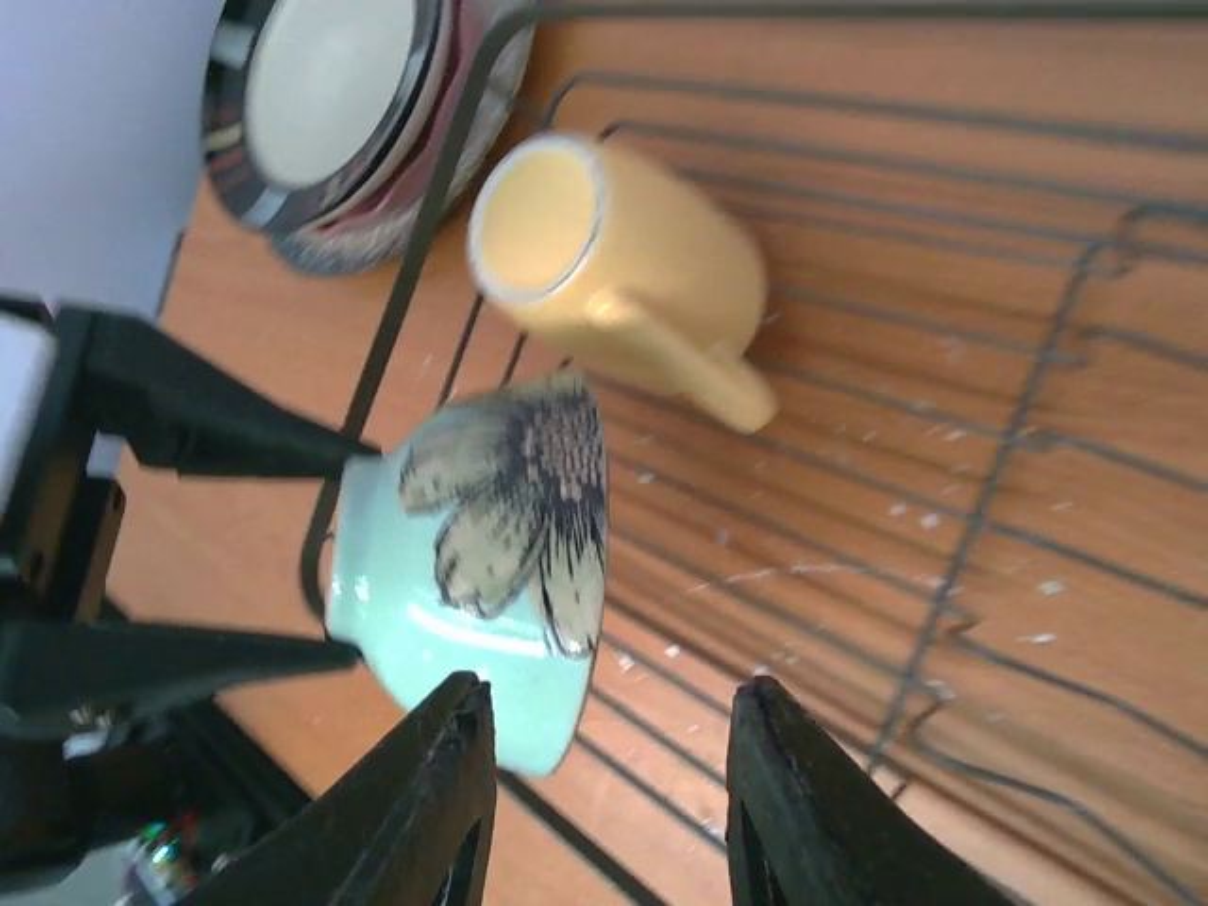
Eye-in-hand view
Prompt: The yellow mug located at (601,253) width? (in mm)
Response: approx. 74 millimeters

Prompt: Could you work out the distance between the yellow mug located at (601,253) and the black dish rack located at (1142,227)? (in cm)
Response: approx. 19.1 centimeters

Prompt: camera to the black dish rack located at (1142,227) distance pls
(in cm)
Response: approx. 25.3 centimeters

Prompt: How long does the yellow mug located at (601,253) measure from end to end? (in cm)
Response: approx. 11.1 centimeters

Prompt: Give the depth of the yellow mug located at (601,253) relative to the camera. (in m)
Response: approx. 0.225 meters

